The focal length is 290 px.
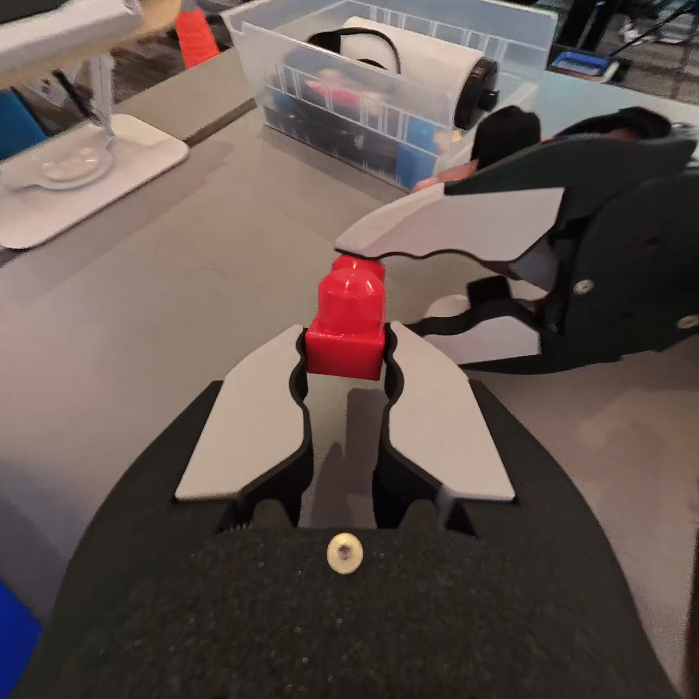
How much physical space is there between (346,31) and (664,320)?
0.479m

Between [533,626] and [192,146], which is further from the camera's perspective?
[192,146]

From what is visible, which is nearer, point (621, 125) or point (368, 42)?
point (621, 125)

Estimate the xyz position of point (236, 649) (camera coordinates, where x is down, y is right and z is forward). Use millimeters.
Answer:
(40, -15, 39)

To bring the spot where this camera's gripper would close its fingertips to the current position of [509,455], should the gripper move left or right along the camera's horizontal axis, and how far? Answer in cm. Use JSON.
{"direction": "right", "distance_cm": 3.9}

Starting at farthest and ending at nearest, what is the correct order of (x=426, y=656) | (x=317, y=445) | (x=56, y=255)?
1. (x=56, y=255)
2. (x=317, y=445)
3. (x=426, y=656)

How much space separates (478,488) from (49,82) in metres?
2.543

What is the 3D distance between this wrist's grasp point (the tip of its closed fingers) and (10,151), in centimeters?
218.7

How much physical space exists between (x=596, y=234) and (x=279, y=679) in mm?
145

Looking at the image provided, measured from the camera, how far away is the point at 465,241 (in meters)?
0.121

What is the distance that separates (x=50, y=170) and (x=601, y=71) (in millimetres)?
1718

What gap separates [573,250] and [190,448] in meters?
0.145

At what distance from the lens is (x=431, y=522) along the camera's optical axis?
0.185 ft

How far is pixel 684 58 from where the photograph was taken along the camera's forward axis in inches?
77.20

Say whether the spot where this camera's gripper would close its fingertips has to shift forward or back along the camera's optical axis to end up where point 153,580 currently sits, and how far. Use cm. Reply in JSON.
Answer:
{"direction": "back", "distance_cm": 9.7}

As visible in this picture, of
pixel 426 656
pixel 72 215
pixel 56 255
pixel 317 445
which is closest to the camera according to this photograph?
pixel 426 656

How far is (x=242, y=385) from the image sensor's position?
0.298 feet

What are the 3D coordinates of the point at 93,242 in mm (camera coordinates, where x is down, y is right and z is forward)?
(-109, -262, 301)

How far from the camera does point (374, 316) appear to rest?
4.52 inches

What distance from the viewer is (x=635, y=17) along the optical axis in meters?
2.145

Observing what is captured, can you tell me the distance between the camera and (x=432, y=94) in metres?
0.236

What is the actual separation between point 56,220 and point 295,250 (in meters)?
0.261

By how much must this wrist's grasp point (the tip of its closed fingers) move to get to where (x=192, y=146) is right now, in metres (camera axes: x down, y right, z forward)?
(-0.253, -0.202, 0.237)

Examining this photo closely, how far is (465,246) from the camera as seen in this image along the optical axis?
122 mm

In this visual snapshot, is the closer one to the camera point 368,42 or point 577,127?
point 577,127

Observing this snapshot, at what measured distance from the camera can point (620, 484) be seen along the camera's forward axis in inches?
7.47

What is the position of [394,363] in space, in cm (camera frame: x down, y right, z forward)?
(0.5, 1.6, 10.1)
